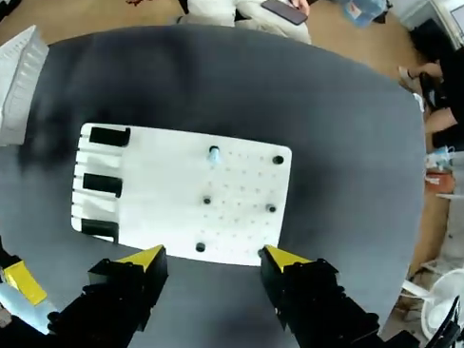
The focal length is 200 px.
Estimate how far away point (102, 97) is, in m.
0.248
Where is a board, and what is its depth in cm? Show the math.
Position in the image: (165, 217)
Edges: (170, 255), (187, 132)
Size in the image = √((187 − 170)² + (255 − 132)²) = 124 px
Physical size ≈ 15.9 cm
Distance from the camera = focal length × physical size ÷ size in the image = 200 × 15.9 ÷ 124 = 25.6 cm
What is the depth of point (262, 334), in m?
0.252
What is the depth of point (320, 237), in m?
0.257
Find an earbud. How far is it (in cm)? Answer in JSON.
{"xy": [213, 153], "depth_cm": 23.3}
